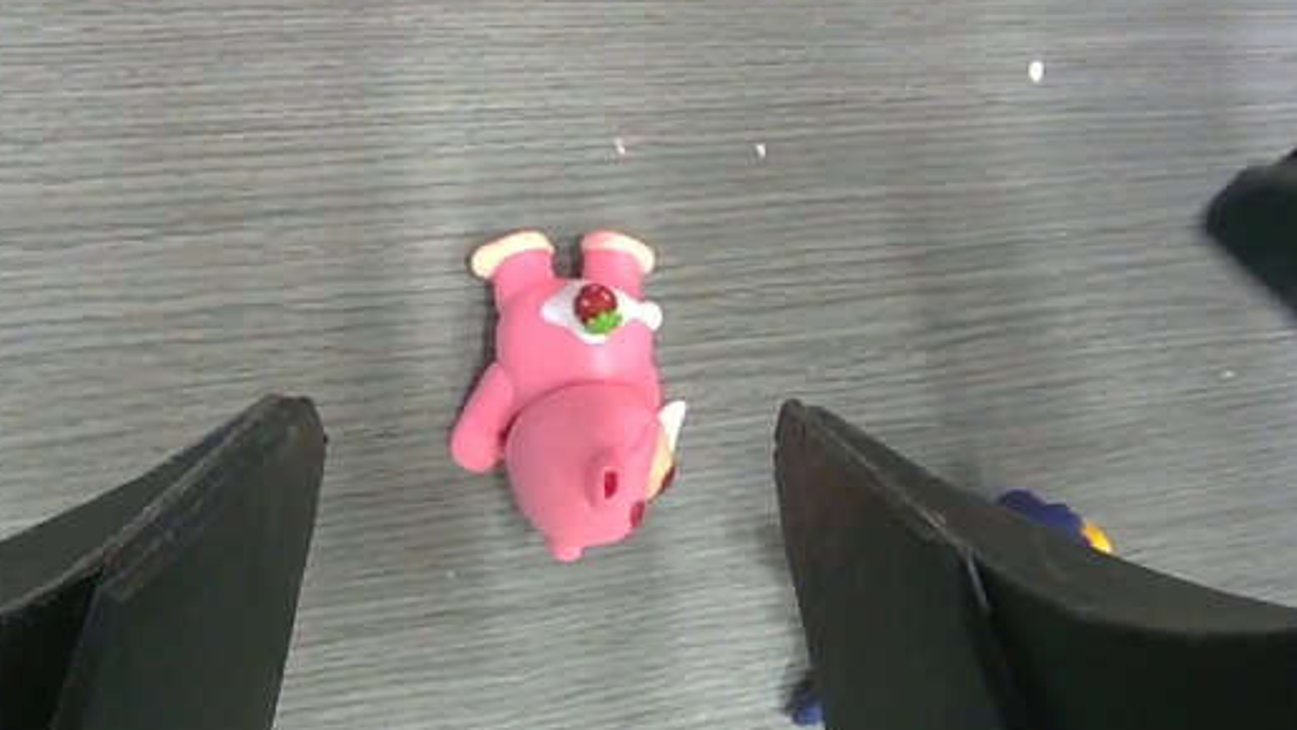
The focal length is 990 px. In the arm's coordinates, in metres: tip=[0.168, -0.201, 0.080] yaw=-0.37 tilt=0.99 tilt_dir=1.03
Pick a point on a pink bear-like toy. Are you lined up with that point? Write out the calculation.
Pink bear-like toy: pixel (568, 417)
Spot straight below the gripper: (481, 423)
Gap right in the picture ≈ 0.014 m
Gap up in the picture ≈ 0.002 m
Picture right, in the arm's axes = (cos(yaw), sin(yaw)) = (cos(-0.37), sin(-0.37)) = (0.932, -0.362)
Picture up, in the arm's axes = (-sin(yaw), cos(yaw)) = (0.362, 0.932)
Move = gap right × picture right + gap up × picture up = 0.014 × (0.932, -0.362) + 0.002 × (0.362, 0.932) = (0.014, -0.003) m
Target = tip + move = (0.168, -0.201) + (0.014, -0.003) = (0.182, -0.204) m
Length of the move = √(0.014² + (-0.003)²) = 0.014 m
Lined up (within 0.02 m)? 0.014 < 0.02, so yes
